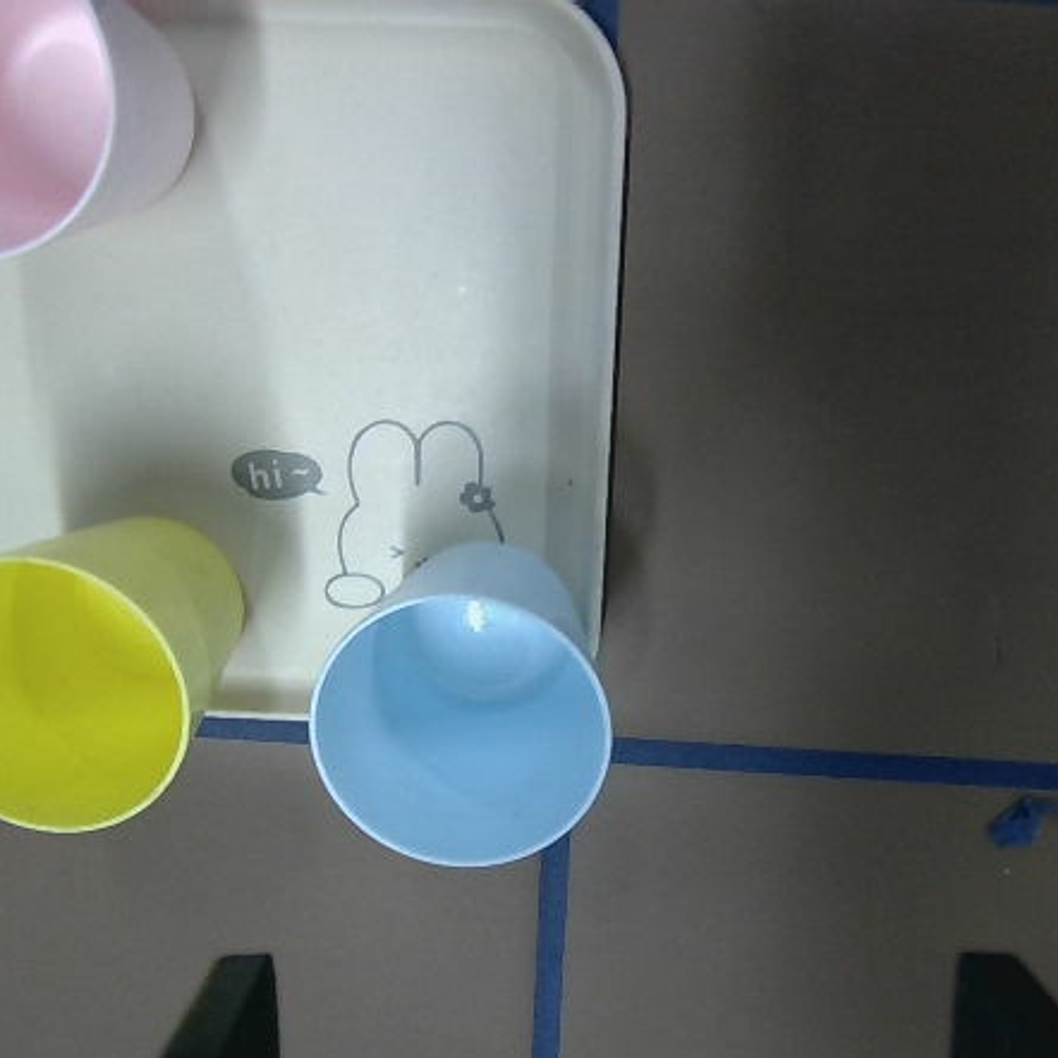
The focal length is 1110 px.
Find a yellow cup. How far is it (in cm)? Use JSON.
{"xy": [58, 659], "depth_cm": 32.9}
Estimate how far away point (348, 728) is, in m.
0.297
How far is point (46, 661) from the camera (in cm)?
32.6
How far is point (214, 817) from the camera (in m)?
0.386
